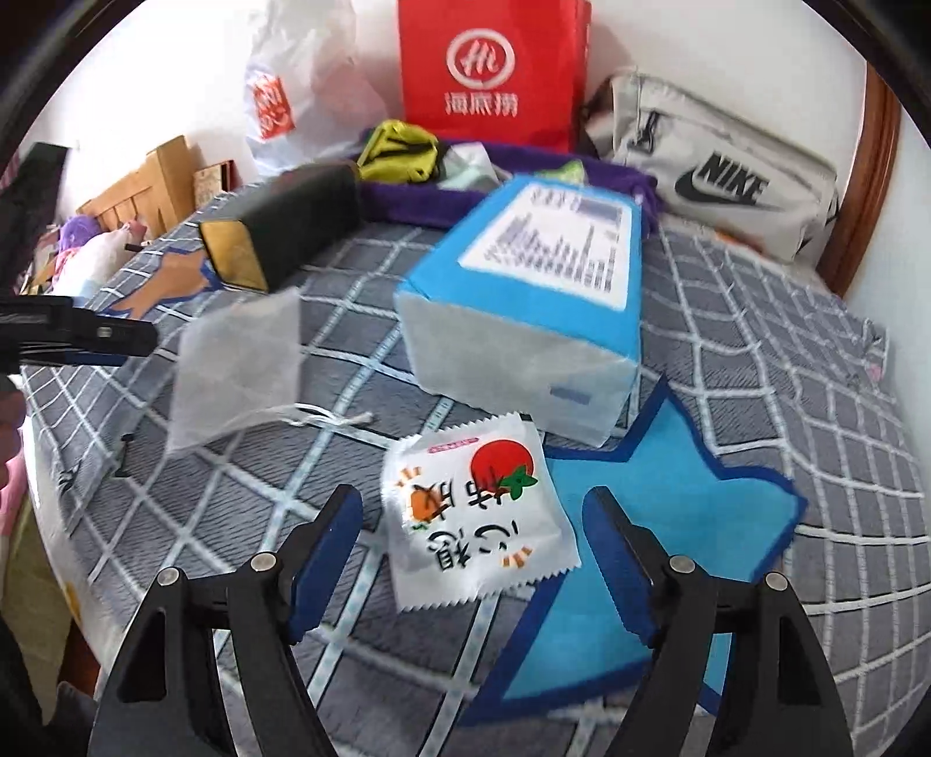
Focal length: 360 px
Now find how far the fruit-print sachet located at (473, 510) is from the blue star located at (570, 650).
60 millimeters
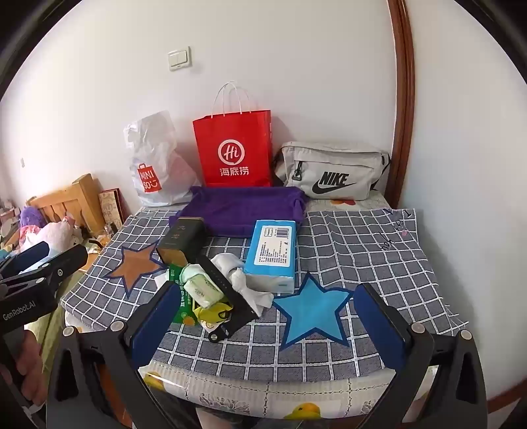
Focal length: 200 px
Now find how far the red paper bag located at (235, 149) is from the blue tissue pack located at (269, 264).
395 millimeters
